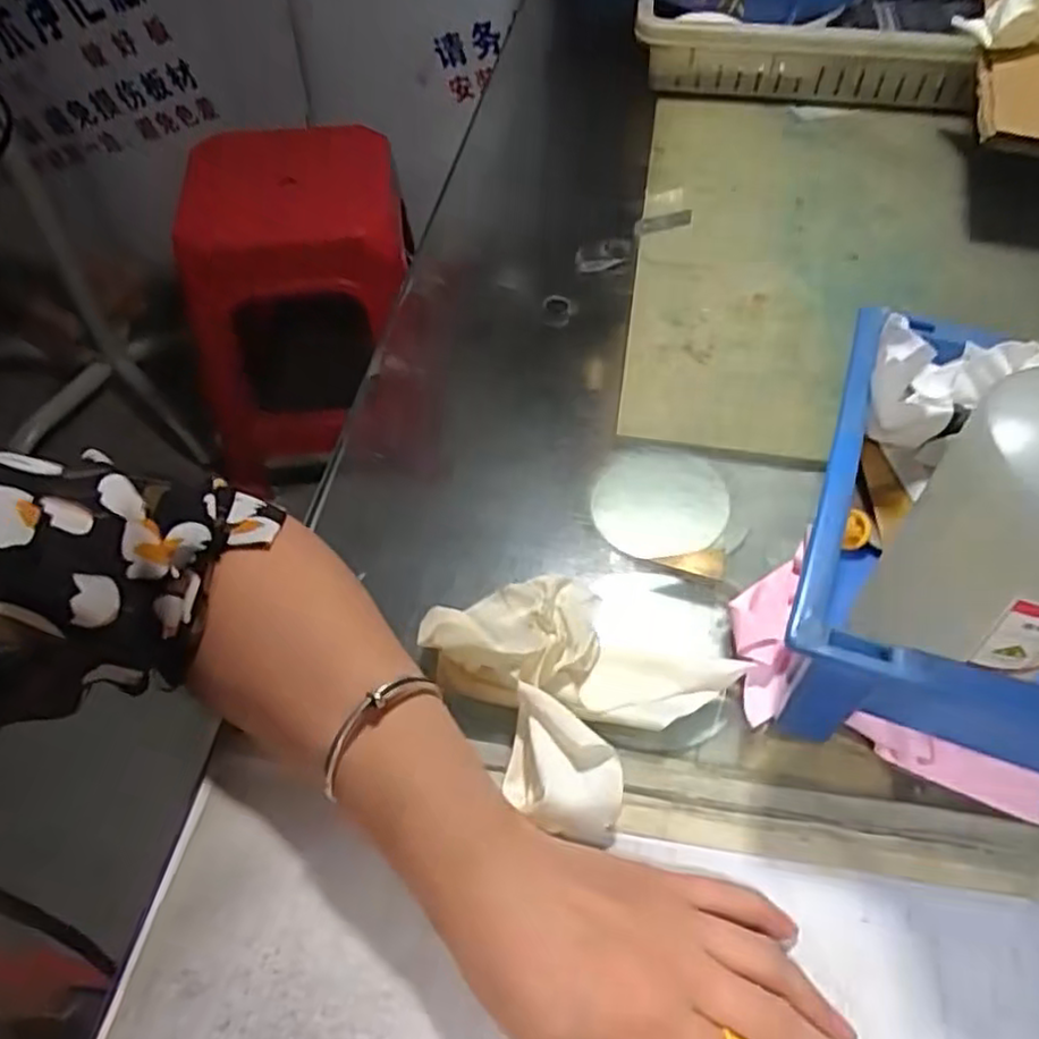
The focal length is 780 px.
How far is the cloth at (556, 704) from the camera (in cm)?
35.7
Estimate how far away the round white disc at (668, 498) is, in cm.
43.5
